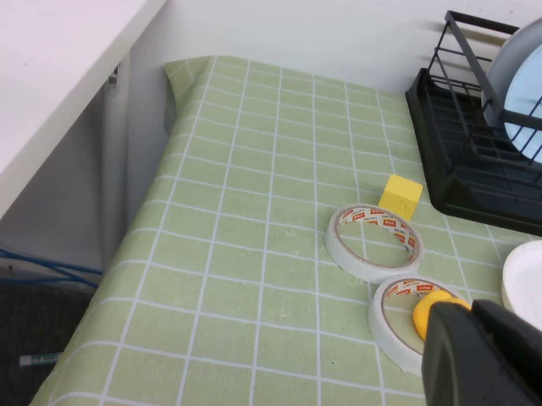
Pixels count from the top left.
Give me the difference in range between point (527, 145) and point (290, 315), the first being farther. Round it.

Around 23 centimetres, I think.

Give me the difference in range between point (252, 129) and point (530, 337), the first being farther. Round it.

Around 53 centimetres, I think.

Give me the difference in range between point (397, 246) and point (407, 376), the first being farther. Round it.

Around 12 centimetres, I think.

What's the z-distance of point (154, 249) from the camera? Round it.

Depth: 44 centimetres.

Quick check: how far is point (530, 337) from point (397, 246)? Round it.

I'd say 43 centimetres.

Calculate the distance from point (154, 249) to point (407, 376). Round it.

Looks like 23 centimetres.

